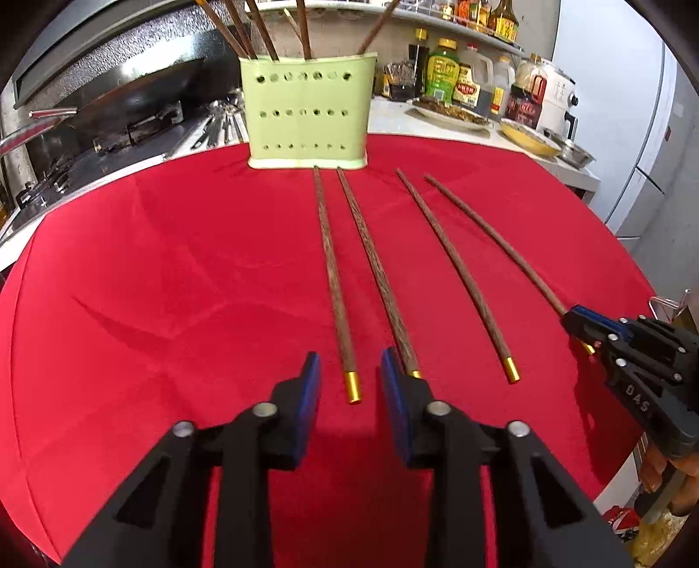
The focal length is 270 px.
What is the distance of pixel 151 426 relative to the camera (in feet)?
0.34

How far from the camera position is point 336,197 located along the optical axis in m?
0.24

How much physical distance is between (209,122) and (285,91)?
369 mm

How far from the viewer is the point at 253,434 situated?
2.54 inches

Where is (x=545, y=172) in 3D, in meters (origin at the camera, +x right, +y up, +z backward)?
(0.386, 0.239, -0.382)

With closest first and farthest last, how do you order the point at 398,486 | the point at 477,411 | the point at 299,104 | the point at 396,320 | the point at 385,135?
the point at 398,486
the point at 477,411
the point at 396,320
the point at 299,104
the point at 385,135

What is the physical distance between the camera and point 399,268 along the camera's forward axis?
188 millimetres

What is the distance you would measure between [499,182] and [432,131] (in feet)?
0.69

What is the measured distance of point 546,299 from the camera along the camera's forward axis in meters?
0.18

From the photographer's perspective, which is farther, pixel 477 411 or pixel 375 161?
pixel 375 161

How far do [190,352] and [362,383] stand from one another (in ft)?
0.33

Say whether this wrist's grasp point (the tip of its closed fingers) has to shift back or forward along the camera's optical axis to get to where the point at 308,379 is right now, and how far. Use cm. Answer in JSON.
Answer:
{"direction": "back", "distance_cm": 3.5}

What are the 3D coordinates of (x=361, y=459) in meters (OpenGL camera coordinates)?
(0.006, -0.078, -0.110)

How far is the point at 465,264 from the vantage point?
19.2 centimetres

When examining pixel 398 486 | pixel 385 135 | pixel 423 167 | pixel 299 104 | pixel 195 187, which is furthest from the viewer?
pixel 385 135

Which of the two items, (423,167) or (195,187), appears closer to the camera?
(195,187)

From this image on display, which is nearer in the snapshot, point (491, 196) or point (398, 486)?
point (398, 486)

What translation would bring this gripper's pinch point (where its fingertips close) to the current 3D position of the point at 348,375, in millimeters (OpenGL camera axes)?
(0, -7, -4)

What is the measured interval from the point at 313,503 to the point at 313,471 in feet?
0.05

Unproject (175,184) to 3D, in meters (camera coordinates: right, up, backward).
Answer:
(-0.209, 0.132, -0.256)

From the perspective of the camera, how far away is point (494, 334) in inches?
6.10

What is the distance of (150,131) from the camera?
1.260 feet

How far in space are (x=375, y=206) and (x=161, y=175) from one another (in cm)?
29.4

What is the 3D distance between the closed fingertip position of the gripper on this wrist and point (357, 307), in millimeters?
43

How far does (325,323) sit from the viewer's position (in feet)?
0.51

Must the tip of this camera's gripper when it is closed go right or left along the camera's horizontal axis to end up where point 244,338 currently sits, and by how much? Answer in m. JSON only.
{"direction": "left", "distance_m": 0.060}

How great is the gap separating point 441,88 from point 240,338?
87.0 centimetres
